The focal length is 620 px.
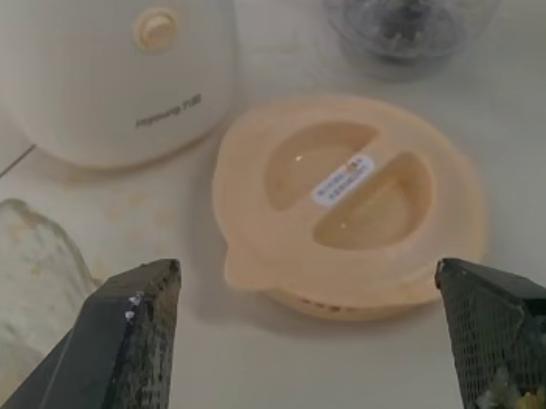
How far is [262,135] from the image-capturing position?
0.305m

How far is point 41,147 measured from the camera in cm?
31.5

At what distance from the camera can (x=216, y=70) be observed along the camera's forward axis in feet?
1.025

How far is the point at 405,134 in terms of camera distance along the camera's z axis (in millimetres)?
310

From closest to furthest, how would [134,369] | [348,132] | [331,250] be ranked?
1. [134,369]
2. [331,250]
3. [348,132]

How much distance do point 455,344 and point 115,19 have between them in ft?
0.702

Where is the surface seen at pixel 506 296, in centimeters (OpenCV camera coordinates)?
(3.0, 1.2, 7.8)

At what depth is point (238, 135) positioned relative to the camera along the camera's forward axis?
306mm

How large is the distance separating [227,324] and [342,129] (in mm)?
118

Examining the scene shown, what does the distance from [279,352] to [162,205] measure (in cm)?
9.8

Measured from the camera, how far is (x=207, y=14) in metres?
0.289

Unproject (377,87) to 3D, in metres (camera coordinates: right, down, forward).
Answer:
(0.061, -0.069, 0.366)

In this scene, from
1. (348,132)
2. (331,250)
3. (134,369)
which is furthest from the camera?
(348,132)

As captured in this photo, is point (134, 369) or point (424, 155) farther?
point (424, 155)

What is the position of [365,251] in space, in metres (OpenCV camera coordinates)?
(0.038, 0.020, 0.257)

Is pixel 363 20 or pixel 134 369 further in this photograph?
pixel 363 20

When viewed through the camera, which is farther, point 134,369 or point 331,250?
point 331,250

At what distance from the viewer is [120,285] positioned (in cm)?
8.2

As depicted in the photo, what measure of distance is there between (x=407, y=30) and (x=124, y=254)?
19.4cm

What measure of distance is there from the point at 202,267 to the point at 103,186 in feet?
0.239

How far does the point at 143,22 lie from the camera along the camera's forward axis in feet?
0.867

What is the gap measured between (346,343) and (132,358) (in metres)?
0.194

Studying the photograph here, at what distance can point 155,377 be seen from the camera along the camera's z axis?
0.080 m
